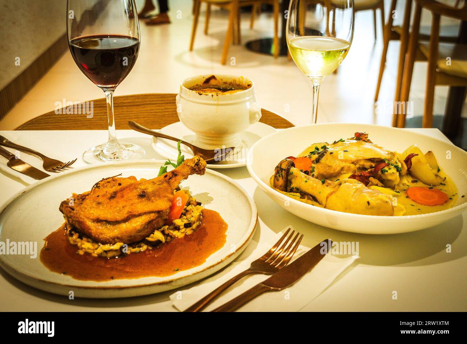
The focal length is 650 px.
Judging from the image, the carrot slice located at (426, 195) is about 4.5 centimeters long.
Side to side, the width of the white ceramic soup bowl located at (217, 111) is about 10.9 centimeters.
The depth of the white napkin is 59.0 centimeters.
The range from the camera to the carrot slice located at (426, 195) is 70.2 centimeters.
